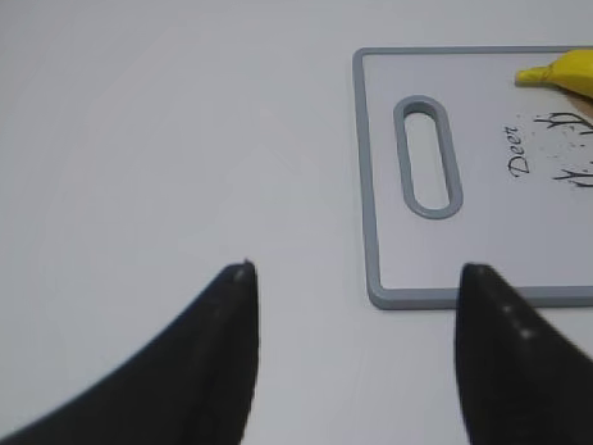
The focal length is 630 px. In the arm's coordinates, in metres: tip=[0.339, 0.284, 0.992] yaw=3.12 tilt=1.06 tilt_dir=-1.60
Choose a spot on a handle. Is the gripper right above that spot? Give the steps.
Handle: pixel (416, 104)
Spot straight below the gripper: below the image
Offset right in the image: about 0.057 m
Offset up in the image: about 0.283 m
Image right, in the arm's axes = (cos(yaw), sin(yaw)) = (cos(3.12), sin(3.12)) = (-1.000, 0.022)
Image up, in the arm's axes = (-sin(yaw), cos(yaw)) = (-0.022, -1.000)
Move = offset right * image right + offset up * image up = 0.057 * (-1.000, 0.022) + 0.283 * (-0.022, -1.000) = (-0.063, -0.282) m
Goal = tip + move = (0.339, 0.284) + (-0.063, -0.282) = (0.276, 0.002) m
Length of the move = sqrt((-0.063)^2 + (-0.282)^2) = 0.289 m
Lined up (within 0.02 m)? 0.289 >= 0.02, so no
